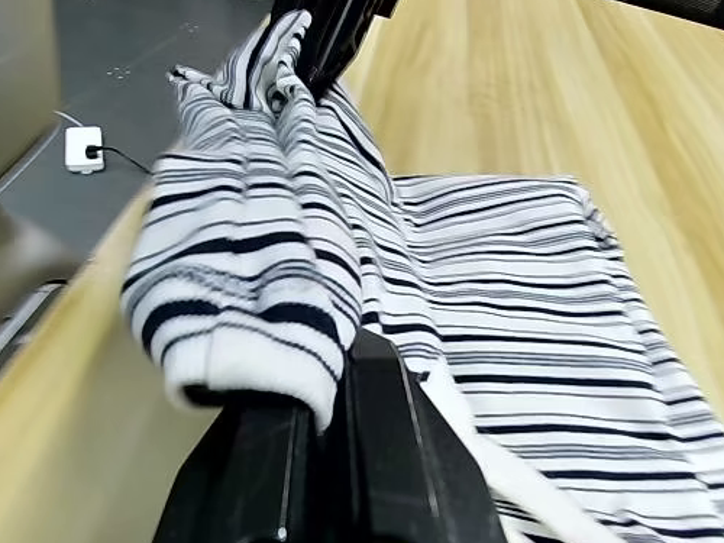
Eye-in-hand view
Would the T-shirt at (251, 300) be more than 4.5 centimetres from the camera in this shot? True or false?
=> True.
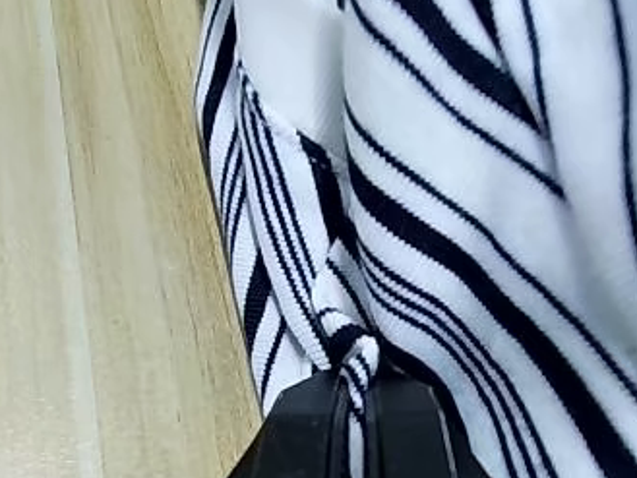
Would the surface at (419, 26) be more than 5.8 centimetres from the camera in this shot? True or false?
=> True.
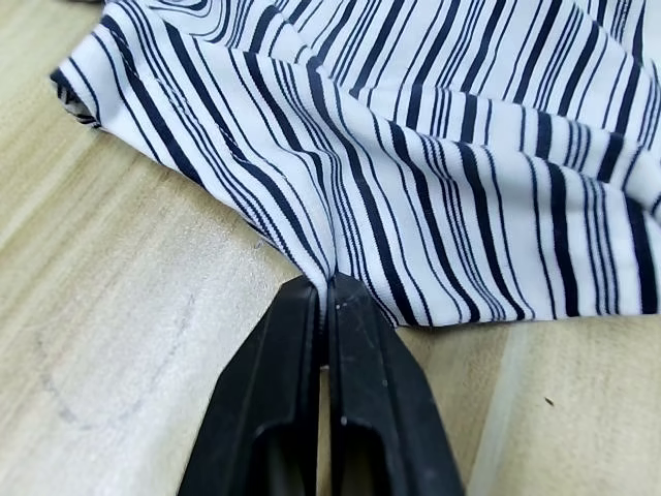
Would the surface at (277, 351) be more than 4.4 centimetres from the camera in this shot? True or false?
=> True.
